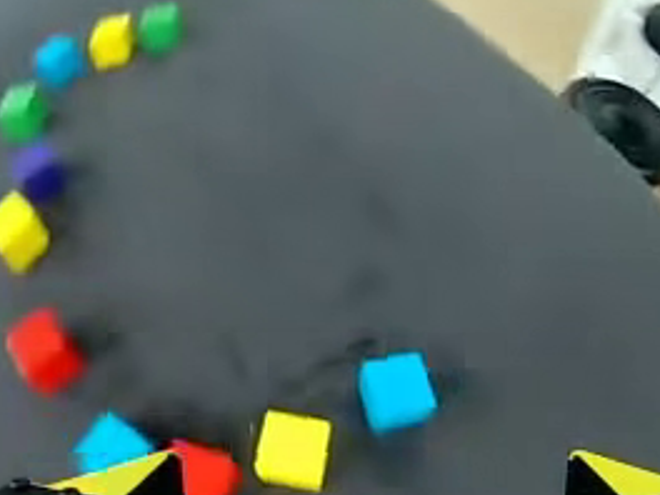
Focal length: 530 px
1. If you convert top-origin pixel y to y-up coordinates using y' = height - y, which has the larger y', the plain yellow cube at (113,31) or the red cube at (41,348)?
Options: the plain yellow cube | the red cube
the plain yellow cube
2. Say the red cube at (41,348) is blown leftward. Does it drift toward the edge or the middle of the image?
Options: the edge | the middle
the edge
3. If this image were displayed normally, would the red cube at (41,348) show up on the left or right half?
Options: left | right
left
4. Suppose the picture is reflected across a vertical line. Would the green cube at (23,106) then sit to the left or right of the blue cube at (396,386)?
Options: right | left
right
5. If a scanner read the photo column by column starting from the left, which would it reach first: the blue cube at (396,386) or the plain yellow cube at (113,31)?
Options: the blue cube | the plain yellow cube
the plain yellow cube
